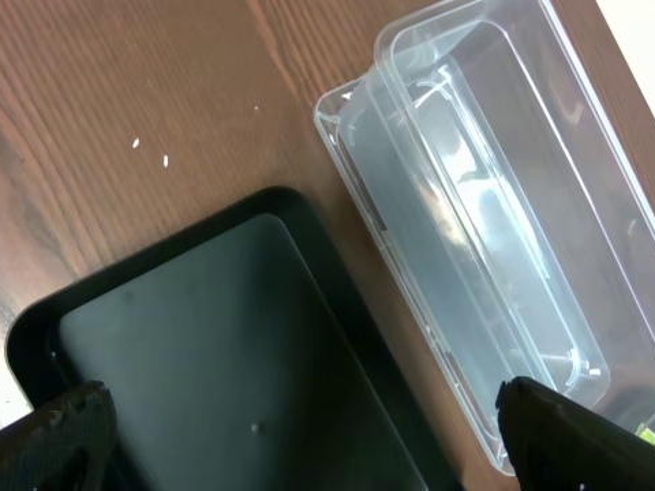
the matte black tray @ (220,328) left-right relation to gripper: Left
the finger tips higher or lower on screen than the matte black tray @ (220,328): Lower
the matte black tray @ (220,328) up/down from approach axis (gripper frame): 105 millimetres down
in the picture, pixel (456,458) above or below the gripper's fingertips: Below
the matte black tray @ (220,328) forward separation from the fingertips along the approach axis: 168 millimetres
